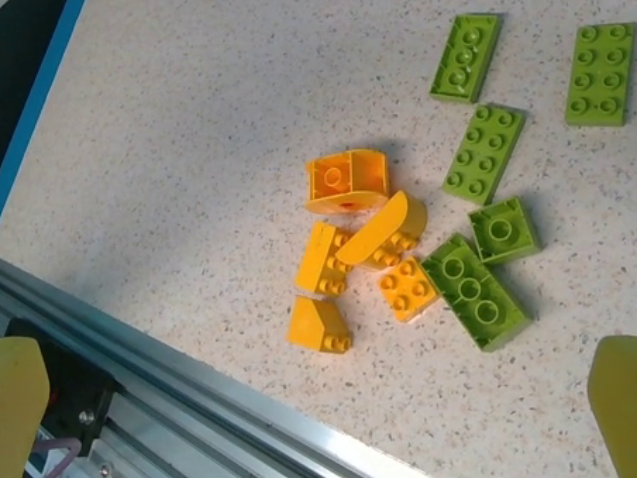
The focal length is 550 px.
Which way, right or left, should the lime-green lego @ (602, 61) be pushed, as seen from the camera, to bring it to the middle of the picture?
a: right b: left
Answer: b
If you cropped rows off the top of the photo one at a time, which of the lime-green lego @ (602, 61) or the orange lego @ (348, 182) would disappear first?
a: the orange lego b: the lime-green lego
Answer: b
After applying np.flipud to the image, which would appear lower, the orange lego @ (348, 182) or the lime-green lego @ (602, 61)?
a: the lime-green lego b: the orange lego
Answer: a
